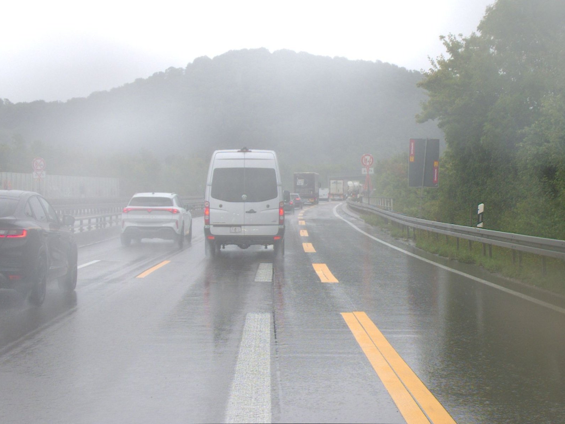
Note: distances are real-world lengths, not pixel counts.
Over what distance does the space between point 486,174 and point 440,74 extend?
571cm

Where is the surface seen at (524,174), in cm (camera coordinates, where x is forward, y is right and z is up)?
(4439, 891, 139)

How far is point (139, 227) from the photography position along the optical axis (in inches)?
1360

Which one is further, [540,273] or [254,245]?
[254,245]

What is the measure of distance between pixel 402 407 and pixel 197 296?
2015 centimetres

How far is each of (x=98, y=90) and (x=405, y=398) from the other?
60229mm

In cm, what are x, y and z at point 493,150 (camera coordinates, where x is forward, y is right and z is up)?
(4870, 849, 245)

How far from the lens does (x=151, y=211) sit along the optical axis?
113ft

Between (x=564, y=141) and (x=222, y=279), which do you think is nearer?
(x=222, y=279)

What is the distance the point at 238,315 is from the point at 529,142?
19661 millimetres

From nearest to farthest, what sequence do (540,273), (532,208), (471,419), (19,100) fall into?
(471,419), (540,273), (532,208), (19,100)

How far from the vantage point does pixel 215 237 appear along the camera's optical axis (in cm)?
2853

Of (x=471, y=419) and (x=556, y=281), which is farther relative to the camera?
(x=556, y=281)

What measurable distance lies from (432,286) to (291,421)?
6085 cm

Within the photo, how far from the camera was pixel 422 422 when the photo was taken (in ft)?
26.7

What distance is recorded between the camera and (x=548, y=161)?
129 ft

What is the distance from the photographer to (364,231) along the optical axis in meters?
68.9

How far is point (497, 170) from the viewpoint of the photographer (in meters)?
50.5

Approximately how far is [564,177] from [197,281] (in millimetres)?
15676

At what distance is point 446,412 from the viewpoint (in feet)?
27.6

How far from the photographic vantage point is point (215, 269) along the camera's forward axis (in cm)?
2860

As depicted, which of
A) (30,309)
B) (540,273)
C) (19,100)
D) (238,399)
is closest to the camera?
(238,399)

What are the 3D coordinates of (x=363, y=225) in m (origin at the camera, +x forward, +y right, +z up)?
(69.06, 4.62, -0.75)
